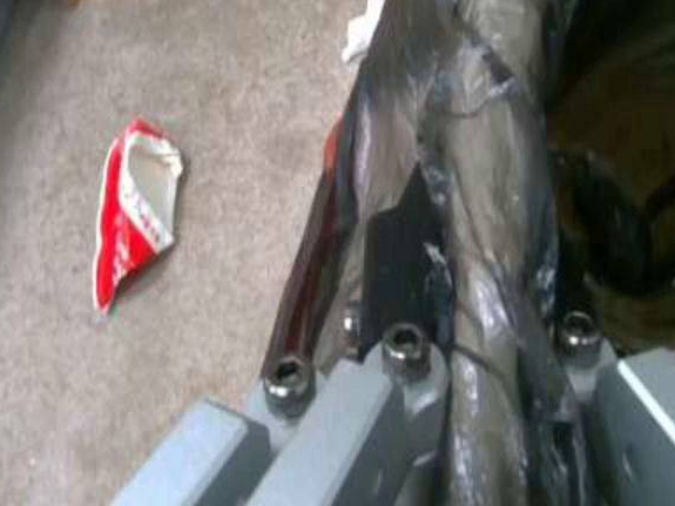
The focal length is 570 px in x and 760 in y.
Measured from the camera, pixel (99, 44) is 836 millimetres away.
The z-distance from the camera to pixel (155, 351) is 601 millimetres.
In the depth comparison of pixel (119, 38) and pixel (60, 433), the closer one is pixel (60, 433).
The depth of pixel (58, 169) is 751 millimetres.
